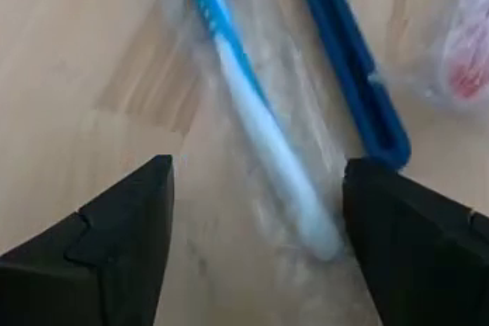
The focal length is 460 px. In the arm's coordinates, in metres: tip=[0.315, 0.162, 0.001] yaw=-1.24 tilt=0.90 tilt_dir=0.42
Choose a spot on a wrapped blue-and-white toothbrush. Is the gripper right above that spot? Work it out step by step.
Wrapped blue-and-white toothbrush: pixel (231, 51)
Going straight down, the gripper lands at: (256, 178)
Error right in the image ≈ -0.004 m
Error up in the image ≈ 0.033 m
Image right, in the arm's axes = (cos(yaw), sin(yaw)) = (cos(-1.24), sin(-1.24)) = (0.325, -0.946)
Image up, in the arm's axes = (-sin(yaw), cos(yaw)) = (0.946, 0.325)
Move = error right · image right + error up · image up = -0.004 · (0.325, -0.946) + 0.033 · (0.946, 0.325) = (0.030, 0.015) m
Goal = tip + move = (0.315, 0.162) + (0.030, 0.015) = (0.345, 0.177) m
Length of the move = √(0.030² + 0.015²) = 0.034 m
Lined up (within 0.02 m)? 0.034 ≥ 0.02, so no
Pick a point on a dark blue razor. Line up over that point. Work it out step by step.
Dark blue razor: pixel (323, 23)
Going straight down, the gripper lands at: (256, 178)
Error right in the image ≈ 0.021 m
Error up in the image ≈ 0.042 m
Image right, in the arm's axes = (cos(yaw), sin(yaw)) = (cos(-1.24), sin(-1.24)) = (0.325, -0.946)
Image up, in the arm's axes = (-sin(yaw), cos(yaw)) = (0.946, 0.325)
Move = error right · image right + error up · image up = 0.021 · (0.325, -0.946) + 0.042 · (0.946, 0.325) = (0.047, -0.006) m
Goal = tip + move = (0.315, 0.162) + (0.047, -0.006) = (0.362, 0.156) m
Length of the move = √(0.047² + (-0.006)²) = 0.047 m
Lined up to begin with (within 0.02 m)? 0.047 ≥ 0.02, so no
